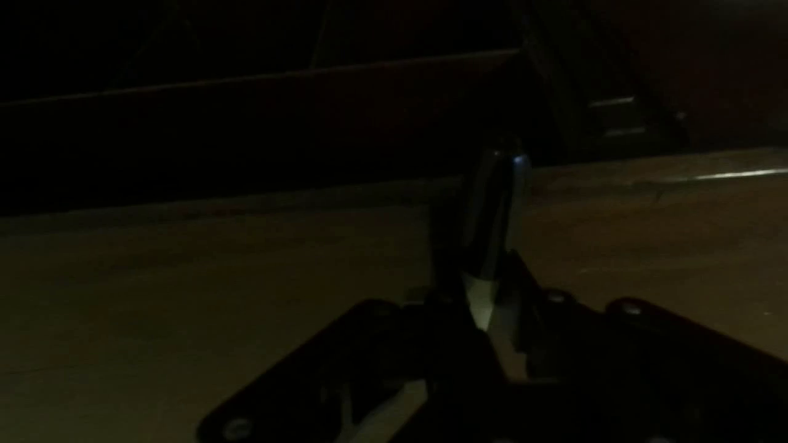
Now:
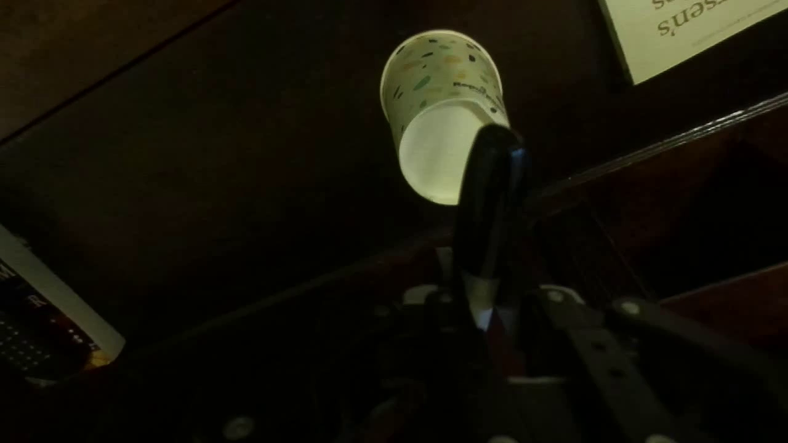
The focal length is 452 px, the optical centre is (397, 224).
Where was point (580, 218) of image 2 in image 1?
out of view
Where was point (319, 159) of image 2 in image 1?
out of view
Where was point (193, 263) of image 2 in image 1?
out of view
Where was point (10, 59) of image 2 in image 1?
out of view
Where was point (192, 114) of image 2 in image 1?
out of view
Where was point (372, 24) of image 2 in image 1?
out of view
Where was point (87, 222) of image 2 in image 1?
out of view
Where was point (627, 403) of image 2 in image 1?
on the gripper
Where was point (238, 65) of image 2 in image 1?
out of view
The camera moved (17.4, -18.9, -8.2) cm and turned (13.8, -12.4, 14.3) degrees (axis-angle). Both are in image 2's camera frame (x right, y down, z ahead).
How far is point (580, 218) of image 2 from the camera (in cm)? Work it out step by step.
In image 1: out of view, so can't triangulate
Estimated depth: about 35.4 cm
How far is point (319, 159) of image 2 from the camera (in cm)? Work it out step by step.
In image 1: out of view, so can't triangulate
Estimated depth: about 36.1 cm
